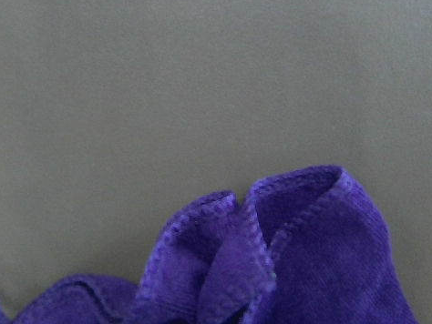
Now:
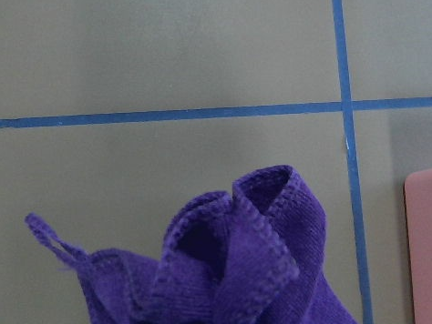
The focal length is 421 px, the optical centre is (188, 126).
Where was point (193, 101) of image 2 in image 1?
out of view
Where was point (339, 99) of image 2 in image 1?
out of view
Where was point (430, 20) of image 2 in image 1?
out of view
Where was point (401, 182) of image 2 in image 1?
out of view
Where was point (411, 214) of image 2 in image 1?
out of view
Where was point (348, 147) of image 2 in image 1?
out of view
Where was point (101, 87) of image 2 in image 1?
out of view
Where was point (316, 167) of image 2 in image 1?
out of view
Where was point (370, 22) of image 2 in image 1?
out of view
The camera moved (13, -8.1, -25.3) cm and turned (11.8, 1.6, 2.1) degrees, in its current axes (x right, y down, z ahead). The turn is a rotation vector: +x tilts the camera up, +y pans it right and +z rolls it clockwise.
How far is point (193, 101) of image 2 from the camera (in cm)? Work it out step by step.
Match in image 1: out of view, so can't triangulate
Depth by eye ≈ 43.1 cm
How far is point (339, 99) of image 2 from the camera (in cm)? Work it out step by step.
Match in image 1: out of view, so can't triangulate
Depth by eye ≈ 43.4 cm
